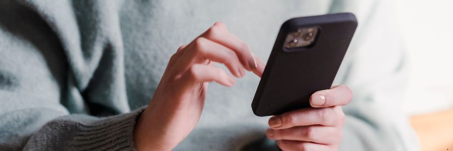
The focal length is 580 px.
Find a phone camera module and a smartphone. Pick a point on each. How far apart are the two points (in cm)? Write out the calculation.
Phone camera module: at (301, 37), depth: about 59.9 cm
Smartphone: at (302, 61), depth: about 63.8 cm
Gap across the image: about 2.5 cm
Depth gap = 63.8 - 59.9 = 3.9 cm
Distance = sqrt(gap across the image^2 + depth gap^2) = sqrt(2.5^2 + 3.9^2) = 4.6 cm
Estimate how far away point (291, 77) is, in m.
0.656
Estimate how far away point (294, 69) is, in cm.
64.4
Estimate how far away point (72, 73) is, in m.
0.836
